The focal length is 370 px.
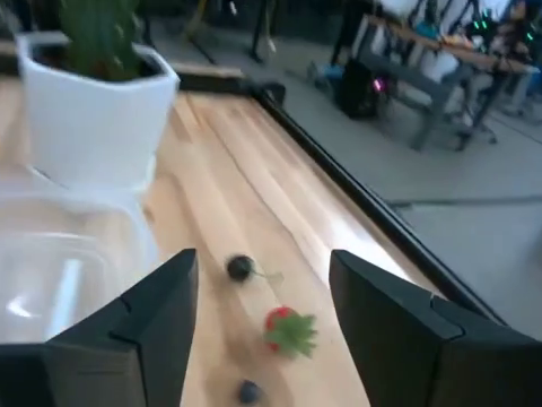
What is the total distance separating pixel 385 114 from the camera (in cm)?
396.7

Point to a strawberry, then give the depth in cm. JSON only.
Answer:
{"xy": [286, 331], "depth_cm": 27.9}

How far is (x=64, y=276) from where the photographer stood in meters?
0.28

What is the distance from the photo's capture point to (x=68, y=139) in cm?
30.9

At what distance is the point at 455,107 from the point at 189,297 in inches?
158.90

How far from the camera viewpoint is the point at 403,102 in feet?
12.52

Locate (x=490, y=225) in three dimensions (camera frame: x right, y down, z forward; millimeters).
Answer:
(1438, 145, 2541)

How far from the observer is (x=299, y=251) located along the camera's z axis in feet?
1.32

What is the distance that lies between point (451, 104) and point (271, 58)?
7.500 ft

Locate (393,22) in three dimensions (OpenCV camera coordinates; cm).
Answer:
(119.7, -178.6, 371.4)

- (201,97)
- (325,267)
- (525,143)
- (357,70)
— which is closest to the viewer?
(325,267)

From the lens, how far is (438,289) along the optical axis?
41.4 centimetres

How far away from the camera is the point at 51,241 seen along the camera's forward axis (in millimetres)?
307

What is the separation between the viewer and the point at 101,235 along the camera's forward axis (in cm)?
33.1

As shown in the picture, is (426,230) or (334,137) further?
(334,137)

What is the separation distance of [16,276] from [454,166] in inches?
137.86

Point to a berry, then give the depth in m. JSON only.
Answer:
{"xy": [238, 268], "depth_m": 0.327}

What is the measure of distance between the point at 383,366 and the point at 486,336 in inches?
0.93

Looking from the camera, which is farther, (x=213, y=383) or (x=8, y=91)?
(x=8, y=91)
